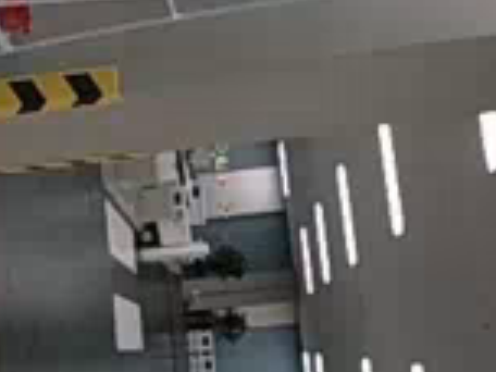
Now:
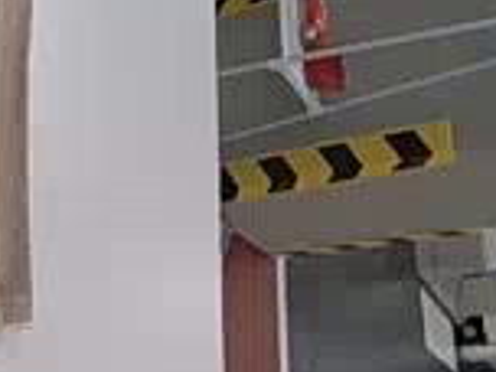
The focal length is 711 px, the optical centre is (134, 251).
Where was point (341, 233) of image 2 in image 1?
[29, 156]
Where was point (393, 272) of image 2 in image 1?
[80, 186]
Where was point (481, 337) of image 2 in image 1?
[156, 241]
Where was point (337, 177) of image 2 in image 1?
[25, 109]
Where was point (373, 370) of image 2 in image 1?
[63, 274]
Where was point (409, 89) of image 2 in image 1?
[86, 37]
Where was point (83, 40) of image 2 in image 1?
out of view
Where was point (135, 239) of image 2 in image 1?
out of view
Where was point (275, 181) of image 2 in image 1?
out of view
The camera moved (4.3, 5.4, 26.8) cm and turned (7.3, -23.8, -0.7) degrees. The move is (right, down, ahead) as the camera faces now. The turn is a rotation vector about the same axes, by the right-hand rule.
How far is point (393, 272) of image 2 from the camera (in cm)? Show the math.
Match in image 1: (80, 186)
Lens distortion: small
Corrected for the turn = (80, 186) rotated by (-7.3, 23.8, 0.7) degrees = (386, 278)
Shift in x = 386 - 393 = -7 px, too small to triangulate
Estimated depth ~ 516.3 cm
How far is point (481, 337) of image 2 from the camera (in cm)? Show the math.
Match in image 1: (156, 241)
Lens distortion: small
Corrected for the turn = (156, 241) rotated by (-7.3, 23.8, 0.7) degrees = (476, 339)
Shift in x = 476 - 481 = -5 px, too small to triangulate
Estimated depth ~ 816.2 cm
